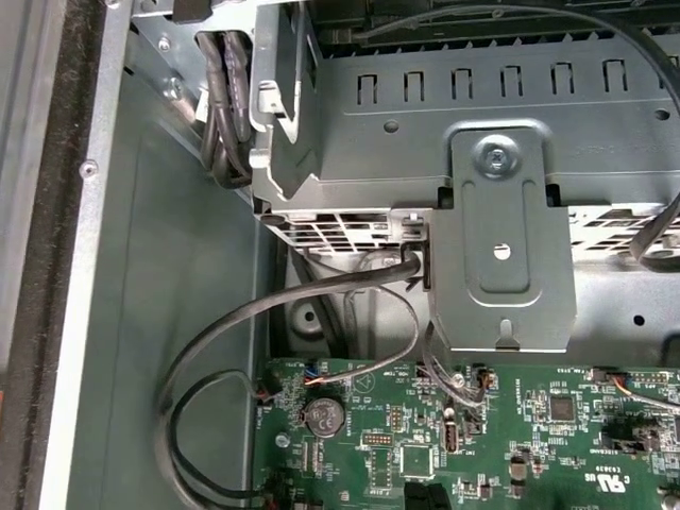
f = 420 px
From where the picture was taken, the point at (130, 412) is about 12.7 centimeters away.
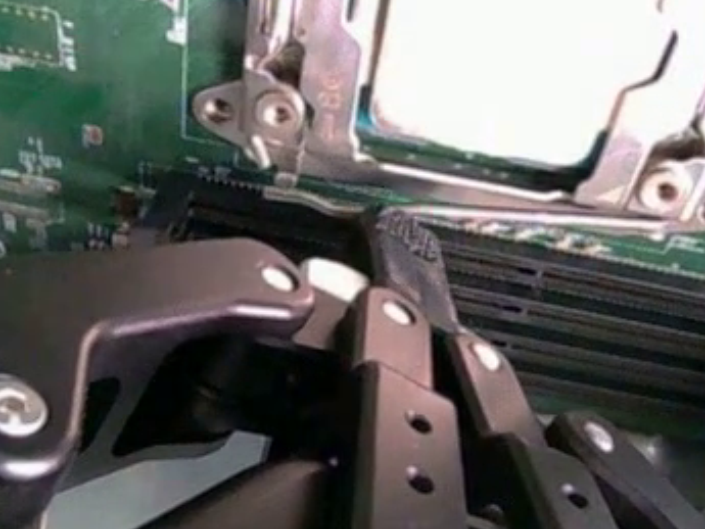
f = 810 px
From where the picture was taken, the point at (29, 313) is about 8.4 centimeters away.
